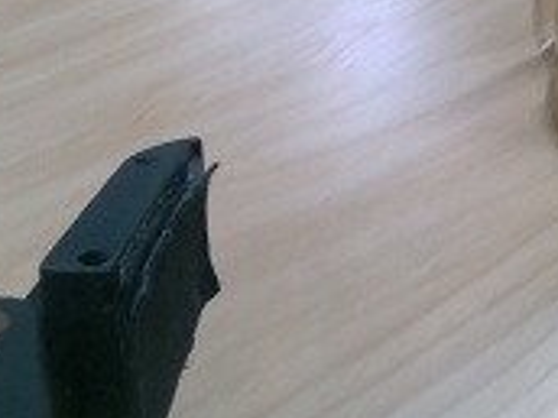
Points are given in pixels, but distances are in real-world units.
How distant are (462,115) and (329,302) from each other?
0.362 ft

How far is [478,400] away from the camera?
0.696 ft

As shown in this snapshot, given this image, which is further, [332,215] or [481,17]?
[481,17]

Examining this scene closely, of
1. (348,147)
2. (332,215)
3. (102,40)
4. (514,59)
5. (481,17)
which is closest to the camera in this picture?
(332,215)

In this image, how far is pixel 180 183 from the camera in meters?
0.092

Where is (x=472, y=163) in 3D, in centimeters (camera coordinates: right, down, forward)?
(7.8, -1.8, 27.7)

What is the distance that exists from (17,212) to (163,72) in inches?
3.86

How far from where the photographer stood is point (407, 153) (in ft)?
0.936

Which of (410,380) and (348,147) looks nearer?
(410,380)

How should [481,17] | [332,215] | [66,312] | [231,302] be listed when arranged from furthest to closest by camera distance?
[481,17], [332,215], [231,302], [66,312]

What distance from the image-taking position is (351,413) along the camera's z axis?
0.215 metres

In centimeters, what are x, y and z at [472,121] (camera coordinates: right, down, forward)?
(8.2, -3.7, 29.4)

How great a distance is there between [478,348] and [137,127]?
6.89 inches

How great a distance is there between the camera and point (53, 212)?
0.287 metres

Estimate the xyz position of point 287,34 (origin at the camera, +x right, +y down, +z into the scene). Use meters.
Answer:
(0.004, -0.089, 0.352)

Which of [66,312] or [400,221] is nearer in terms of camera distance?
[66,312]

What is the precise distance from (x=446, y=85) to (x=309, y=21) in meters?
0.087

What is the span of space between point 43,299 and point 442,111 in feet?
0.823

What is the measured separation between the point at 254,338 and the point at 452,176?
101mm

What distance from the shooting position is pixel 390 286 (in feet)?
0.797

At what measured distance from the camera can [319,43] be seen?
0.343 meters

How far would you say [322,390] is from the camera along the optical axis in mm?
221

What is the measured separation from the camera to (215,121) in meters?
0.313
